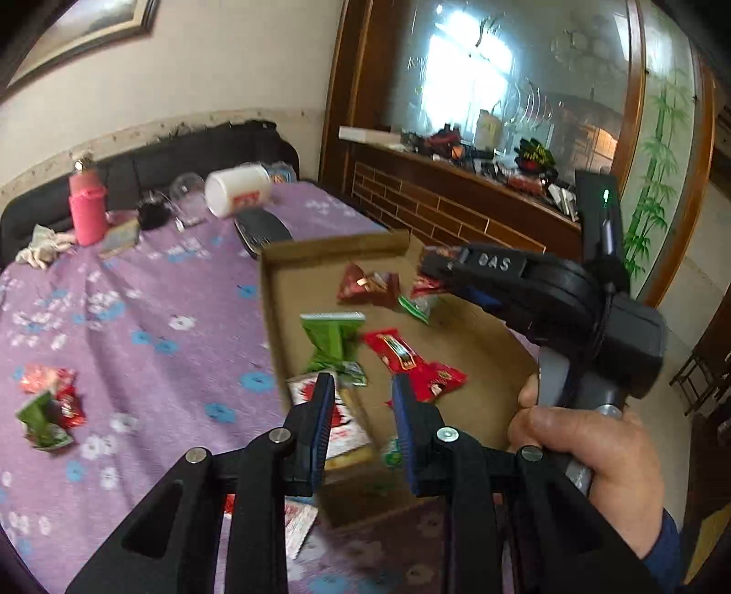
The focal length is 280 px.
The white tub at 238,190 has a depth from the camera of 432 mm.
From the lens, the black brush at 263,231 is about 360 mm away.
In this image, the depth of the dark sofa at 206,151 is roughly 1119 mm.
Point 313,444 sits 75 mm from the camera.
